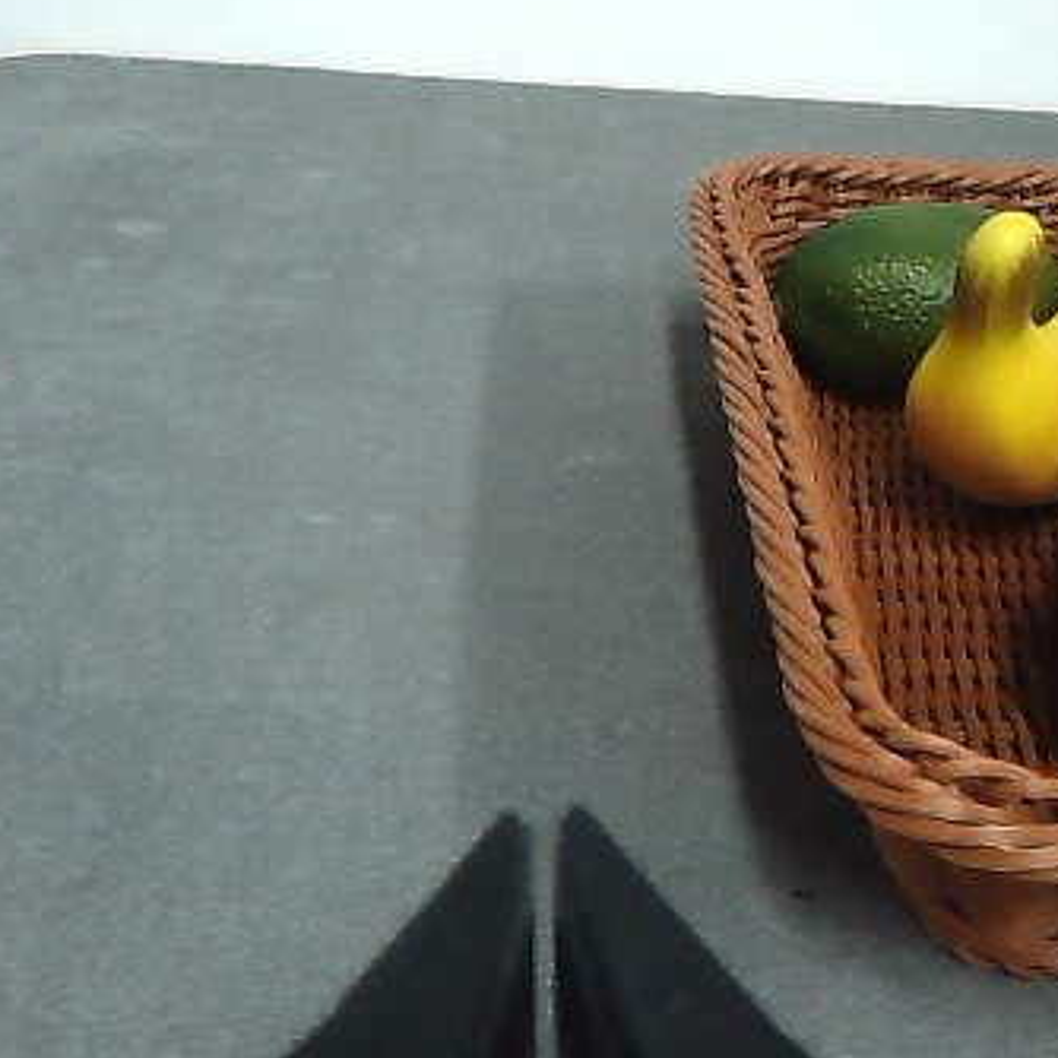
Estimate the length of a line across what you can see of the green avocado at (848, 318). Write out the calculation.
Actual span ≈ 5.6 cm
Edges: (817, 381), (905, 205)
Span in pixels = √((905 - 817)² + (381 - 205)²) = 197 px
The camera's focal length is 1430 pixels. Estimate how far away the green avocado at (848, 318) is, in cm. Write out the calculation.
Distance from the camera = focal length × actual span / span in pixels = 1430 × 5.6 / 197 = 40.6 cm
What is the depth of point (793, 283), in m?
0.420
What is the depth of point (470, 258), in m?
0.523
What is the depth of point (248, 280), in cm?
49.5
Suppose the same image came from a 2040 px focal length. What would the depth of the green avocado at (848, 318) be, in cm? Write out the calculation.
Distance from the camera = focal length × actual span / span in pixels = 2040 × 5.6 / 197 = 58.0 cm
